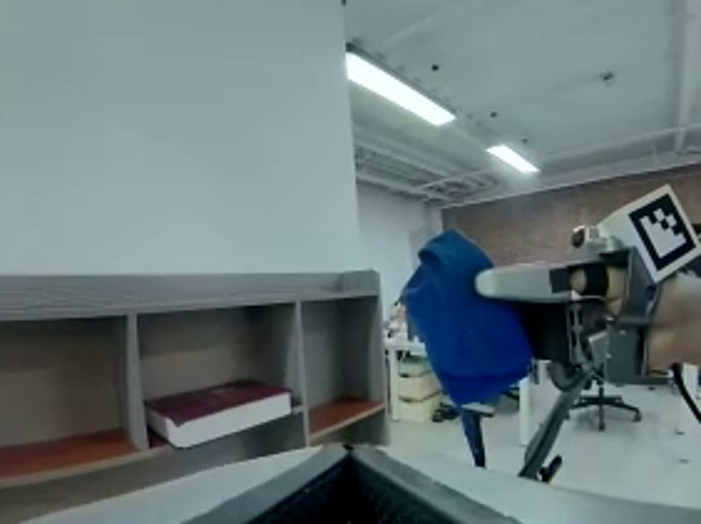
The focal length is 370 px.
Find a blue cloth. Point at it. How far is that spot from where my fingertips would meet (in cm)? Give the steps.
Where the fingertips would meet: pixel (369, 434), depth ~ 11.0 cm
Blue cloth: pixel (478, 346), depth ~ 29.9 cm
Ahead = object depth - fingertip depth = 29.9 - 11.0 = 18.9 cm
Right of the fingertips ~ 10.4 cm
Down from the fingertips ~ 1.7 cm
Total distance = sqrt(ahead**2 + right**2 + down**2) = sqrt(18.9**2 + 10.4**2 + 1.7**2) = 21.6 cm
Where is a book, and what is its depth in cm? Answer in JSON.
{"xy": [202, 415], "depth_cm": 51.4}
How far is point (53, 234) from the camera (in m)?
0.519
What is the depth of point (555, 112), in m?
3.197
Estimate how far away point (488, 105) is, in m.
3.118
